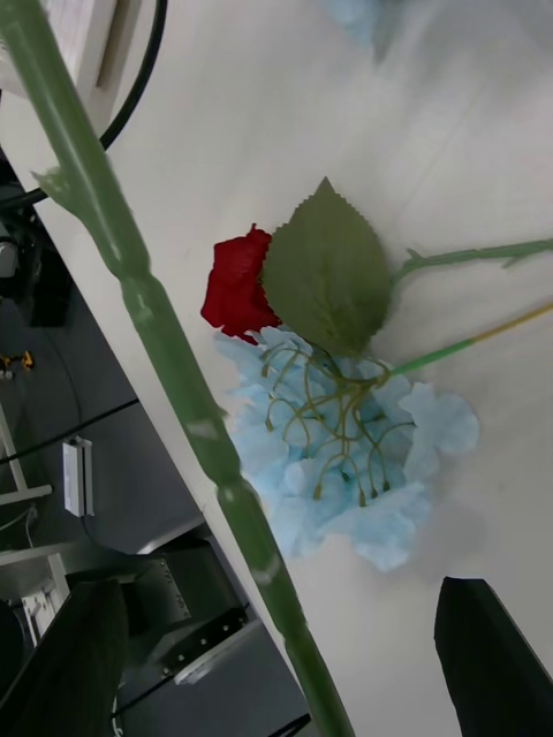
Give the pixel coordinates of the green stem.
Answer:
(173, 380)

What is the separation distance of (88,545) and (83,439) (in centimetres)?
207.4

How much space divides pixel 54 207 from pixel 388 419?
63.5cm

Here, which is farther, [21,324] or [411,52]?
[21,324]

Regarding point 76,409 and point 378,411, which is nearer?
point 378,411

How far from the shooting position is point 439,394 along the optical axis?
270 millimetres

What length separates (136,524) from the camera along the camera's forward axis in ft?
6.813

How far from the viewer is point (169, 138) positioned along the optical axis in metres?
0.459

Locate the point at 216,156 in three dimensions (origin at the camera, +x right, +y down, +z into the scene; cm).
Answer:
(-4.9, -19.4, 40.8)

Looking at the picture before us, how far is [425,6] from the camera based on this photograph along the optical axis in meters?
0.266

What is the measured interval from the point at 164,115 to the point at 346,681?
0.537 m

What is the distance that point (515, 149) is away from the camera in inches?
9.24

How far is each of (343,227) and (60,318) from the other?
2.589 meters

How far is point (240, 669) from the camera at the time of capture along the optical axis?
1.579 metres

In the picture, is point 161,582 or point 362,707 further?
point 161,582

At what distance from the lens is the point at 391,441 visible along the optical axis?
28.4 centimetres

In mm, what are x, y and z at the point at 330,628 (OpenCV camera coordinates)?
(45, 194, 338)

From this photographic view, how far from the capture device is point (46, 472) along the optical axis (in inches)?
111.81
